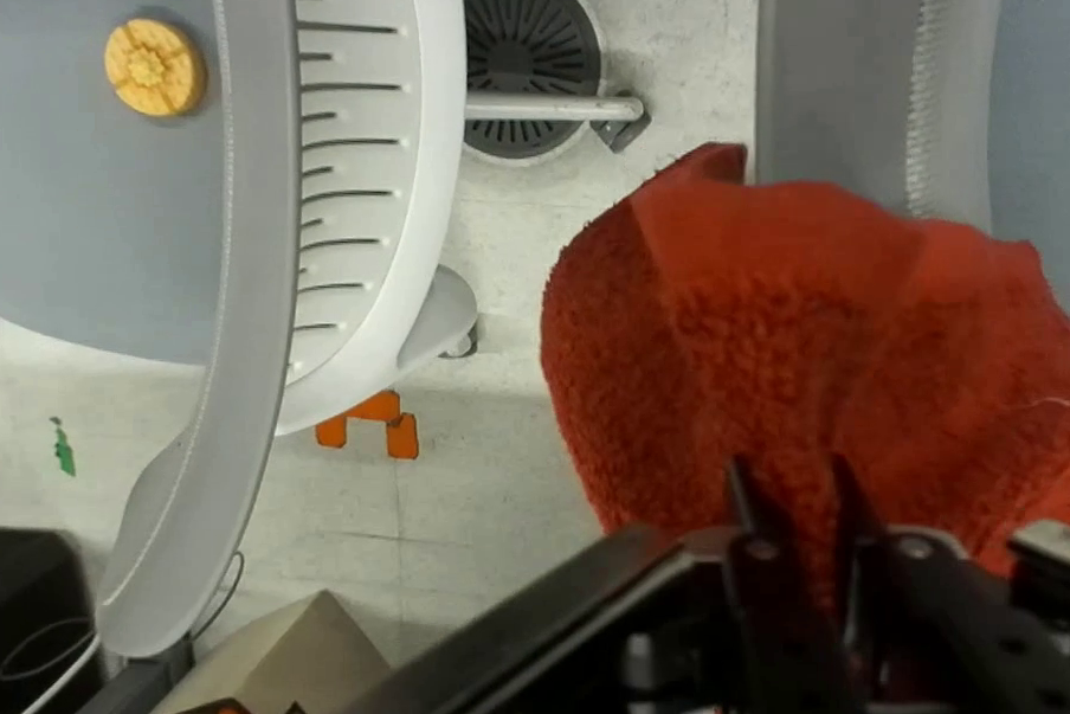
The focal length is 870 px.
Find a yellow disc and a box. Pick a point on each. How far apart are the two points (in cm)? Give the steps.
Yellow disc: at (154, 65), depth ≈ 67.4 cm
Box: at (296, 666), depth ≈ 122.5 cm
Gap across the image ≈ 62.9 cm
Depth gap = 122.5 − 67.4 = 55.1 cm
Straight-line distance = √(gap across the image² + depth gap²) = √(62.9² + 55.1²) = 83.6 cm
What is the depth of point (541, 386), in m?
1.21
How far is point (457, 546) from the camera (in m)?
1.30
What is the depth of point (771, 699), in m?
0.09
